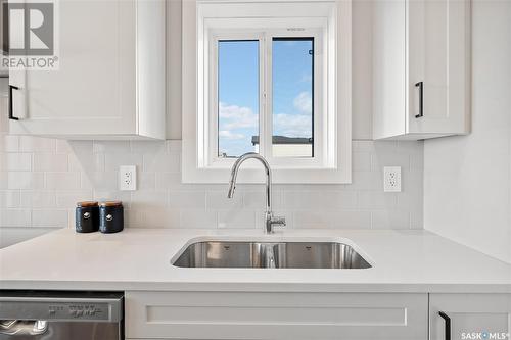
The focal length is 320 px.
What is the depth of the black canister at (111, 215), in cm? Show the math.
Edges: (111, 201), (111, 233)
Physical span ≈ 15.5 cm
Apparent span = 233 - 201 = 32 px
Distance = focal length × physical span / apparent span = 320 × 15.5 / 32 = 155.0 cm
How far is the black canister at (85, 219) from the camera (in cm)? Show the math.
Edges: (87, 201), (87, 232)
Physical span ≈ 15.4 cm
Apparent span = 232 - 201 = 31 px
Distance = focal length × physical span / apparent span = 320 × 15.4 / 31 = 159.0 cm
